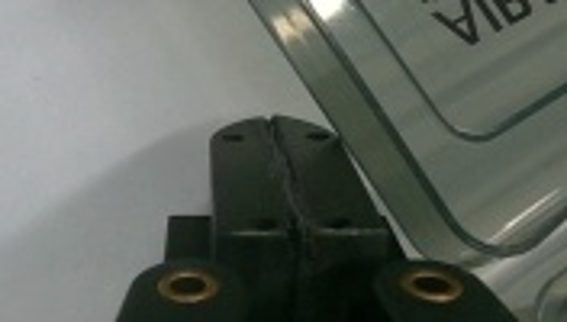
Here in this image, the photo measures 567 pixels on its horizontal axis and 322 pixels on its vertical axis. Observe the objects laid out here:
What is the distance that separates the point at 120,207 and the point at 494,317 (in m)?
0.058

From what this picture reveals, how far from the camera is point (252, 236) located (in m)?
0.081

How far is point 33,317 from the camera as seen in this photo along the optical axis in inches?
3.85

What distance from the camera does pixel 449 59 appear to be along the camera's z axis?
0.397 feet

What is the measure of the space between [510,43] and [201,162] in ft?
0.189

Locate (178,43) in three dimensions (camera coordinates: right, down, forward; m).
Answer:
(-0.018, -0.019, 0.117)

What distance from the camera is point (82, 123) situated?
10.9 centimetres

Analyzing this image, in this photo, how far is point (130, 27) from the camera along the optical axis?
0.116 meters

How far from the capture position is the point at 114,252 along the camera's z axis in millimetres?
104

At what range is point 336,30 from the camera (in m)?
0.116

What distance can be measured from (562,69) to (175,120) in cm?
6.9

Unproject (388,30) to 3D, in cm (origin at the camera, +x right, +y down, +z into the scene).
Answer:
(1.7, -2.1, 11.8)

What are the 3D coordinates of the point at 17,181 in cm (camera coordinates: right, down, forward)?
(-4.1, 0.3, 10.3)

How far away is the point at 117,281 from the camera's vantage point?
10.3 centimetres

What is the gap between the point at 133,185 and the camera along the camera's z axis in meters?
0.108
